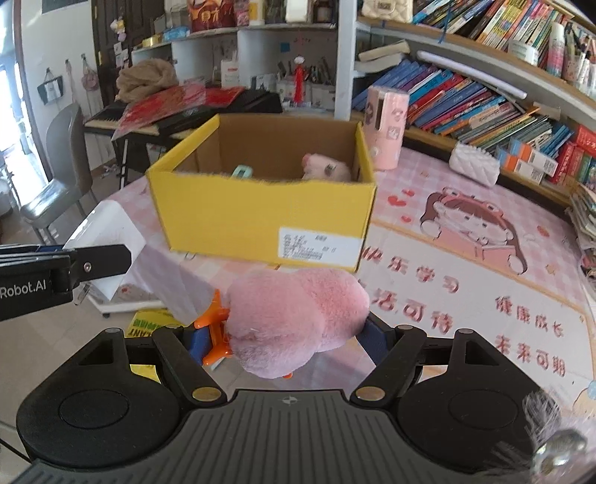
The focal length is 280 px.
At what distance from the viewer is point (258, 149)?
17.82 inches

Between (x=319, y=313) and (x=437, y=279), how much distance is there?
10.76 inches

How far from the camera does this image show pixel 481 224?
0.41m

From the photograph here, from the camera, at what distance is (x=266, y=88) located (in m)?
0.94

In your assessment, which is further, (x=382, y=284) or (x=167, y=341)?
(x=382, y=284)

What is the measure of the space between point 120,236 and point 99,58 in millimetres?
2678

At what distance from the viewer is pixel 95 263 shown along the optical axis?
125 mm

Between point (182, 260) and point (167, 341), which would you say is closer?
point (167, 341)

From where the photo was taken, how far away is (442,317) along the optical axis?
27.1cm

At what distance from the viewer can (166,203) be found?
290 millimetres

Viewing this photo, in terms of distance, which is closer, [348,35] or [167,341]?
[167,341]

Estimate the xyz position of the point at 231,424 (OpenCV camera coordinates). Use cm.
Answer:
(-1.1, 3.5, 4.6)

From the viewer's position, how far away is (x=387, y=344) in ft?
0.30

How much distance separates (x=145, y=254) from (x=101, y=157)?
2597 mm

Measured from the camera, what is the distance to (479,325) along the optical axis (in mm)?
259

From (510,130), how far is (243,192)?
0.71 m

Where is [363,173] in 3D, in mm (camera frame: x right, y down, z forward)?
(86, -84, 301)

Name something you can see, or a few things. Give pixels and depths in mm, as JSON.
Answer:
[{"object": "grey chair", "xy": [60, 175], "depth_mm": 1173}, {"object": "pink cylinder", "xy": [386, 129], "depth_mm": 470}, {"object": "white quilted pouch", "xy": [473, 168], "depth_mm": 508}, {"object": "pink plush toy", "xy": [294, 317], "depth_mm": 99}]
